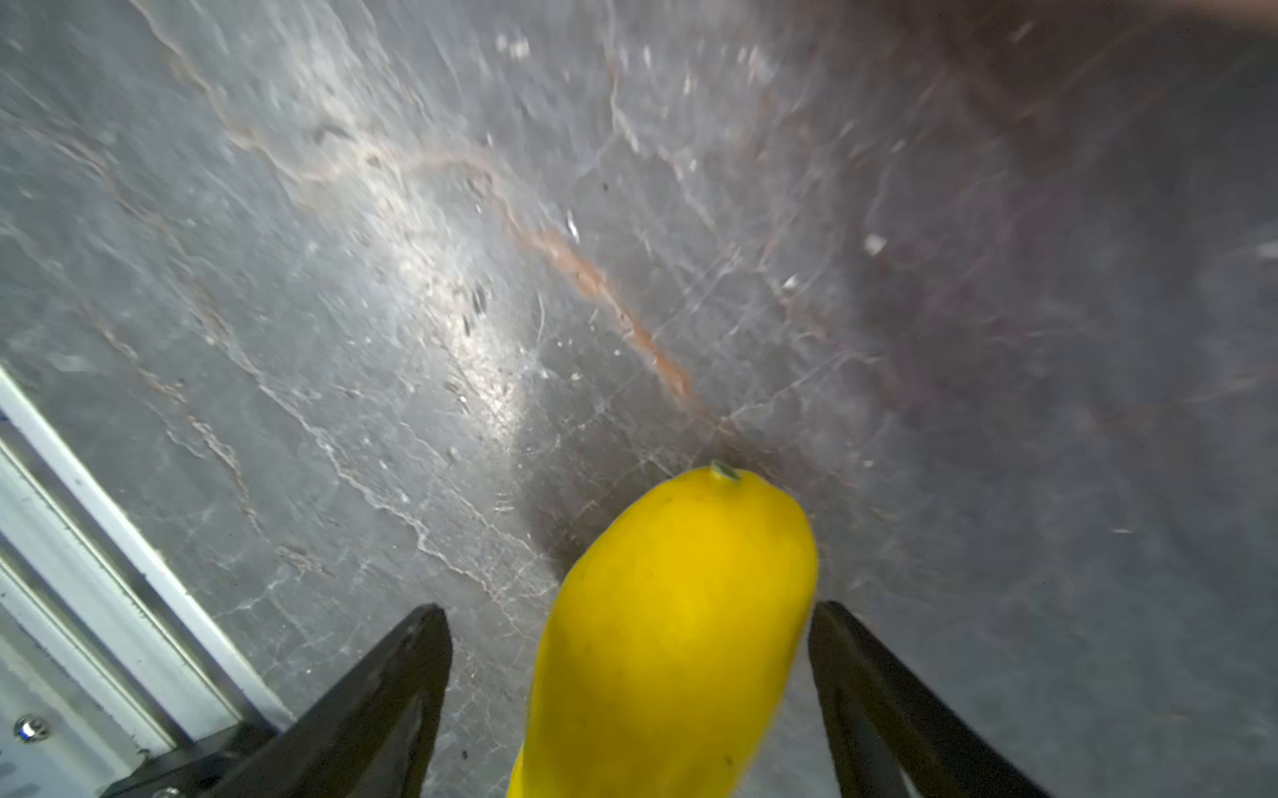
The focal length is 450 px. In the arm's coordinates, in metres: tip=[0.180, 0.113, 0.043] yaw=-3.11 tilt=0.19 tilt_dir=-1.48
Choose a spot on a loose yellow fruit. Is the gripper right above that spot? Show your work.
Loose yellow fruit: pixel (677, 623)
Where the gripper would land: (623, 635)
Error right in the picture ≈ 0.010 m
Error up in the picture ≈ 0.011 m
Picture right, in the arm's axes = (cos(yaw), sin(yaw)) = (cos(-3.11), sin(-3.11)) = (-1.000, -0.032)
Picture up, in the arm's axes = (-sin(yaw), cos(yaw)) = (0.032, -1.000)
Move = error right · picture right + error up · picture up = 0.010 · (-1.000, -0.032) + 0.011 · (0.032, -1.000) = (-0.010, -0.011) m
New position = tip + move = (0.180, 0.113) + (-0.010, -0.011) = (0.170, 0.102) m
Length of the move = √((-0.010)² + (-0.011)²) = 0.015 m
Lined up (within 0.02 m)? 0.015 < 0.02, so yes
